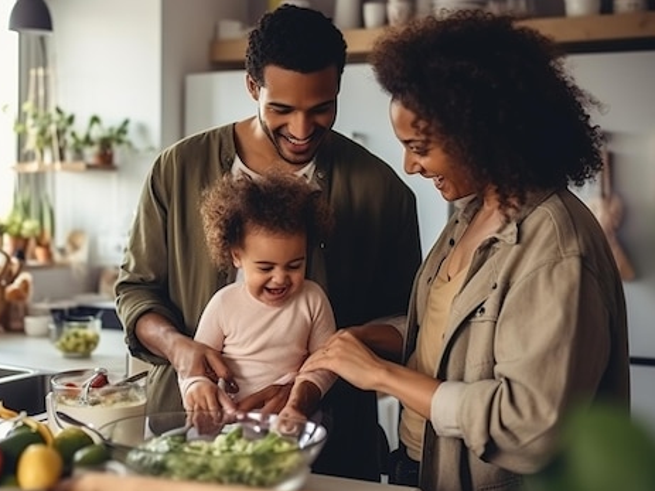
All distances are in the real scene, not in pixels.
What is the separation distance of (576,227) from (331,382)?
1.72ft

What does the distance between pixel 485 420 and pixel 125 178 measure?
9.29ft

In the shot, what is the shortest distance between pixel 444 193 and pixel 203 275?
572mm

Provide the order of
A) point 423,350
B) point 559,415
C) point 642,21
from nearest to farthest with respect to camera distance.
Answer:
1. point 559,415
2. point 423,350
3. point 642,21

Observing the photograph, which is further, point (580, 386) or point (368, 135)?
point (368, 135)

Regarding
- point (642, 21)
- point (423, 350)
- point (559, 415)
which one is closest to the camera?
point (559, 415)

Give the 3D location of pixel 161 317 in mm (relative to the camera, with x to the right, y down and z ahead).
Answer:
(-314, 137, 1807)

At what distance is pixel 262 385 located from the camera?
1.81m

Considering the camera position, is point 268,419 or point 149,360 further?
point 149,360

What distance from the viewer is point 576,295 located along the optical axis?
4.34 ft

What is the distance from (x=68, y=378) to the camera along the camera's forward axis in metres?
1.63

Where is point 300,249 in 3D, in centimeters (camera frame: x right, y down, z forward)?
(-5, 1, 179)

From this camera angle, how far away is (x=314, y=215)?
5.86 ft

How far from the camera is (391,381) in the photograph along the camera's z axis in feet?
4.76

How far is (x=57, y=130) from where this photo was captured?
3.87 meters

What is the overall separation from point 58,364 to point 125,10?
1660mm

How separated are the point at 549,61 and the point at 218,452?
761 millimetres

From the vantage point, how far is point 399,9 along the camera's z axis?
3814mm

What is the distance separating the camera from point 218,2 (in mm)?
4177

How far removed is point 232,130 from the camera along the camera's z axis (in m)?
1.91

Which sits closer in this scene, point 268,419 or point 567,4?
point 268,419

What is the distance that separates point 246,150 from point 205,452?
86 centimetres

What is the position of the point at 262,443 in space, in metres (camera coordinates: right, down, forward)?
(-0.08, 0.25, 1.21)
